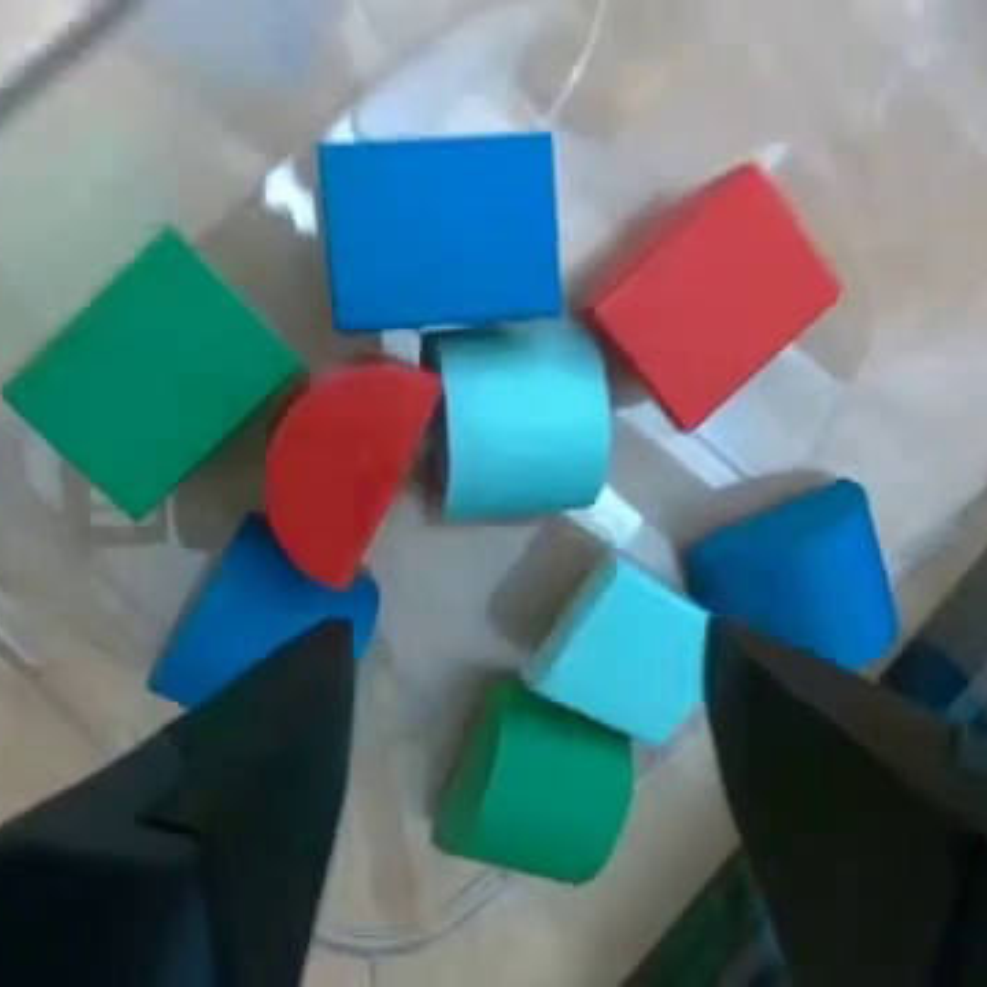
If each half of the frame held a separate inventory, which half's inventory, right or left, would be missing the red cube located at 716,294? left
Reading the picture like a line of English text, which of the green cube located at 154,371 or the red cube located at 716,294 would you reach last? the red cube
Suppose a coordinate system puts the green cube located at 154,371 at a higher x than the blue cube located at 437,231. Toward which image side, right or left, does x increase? left
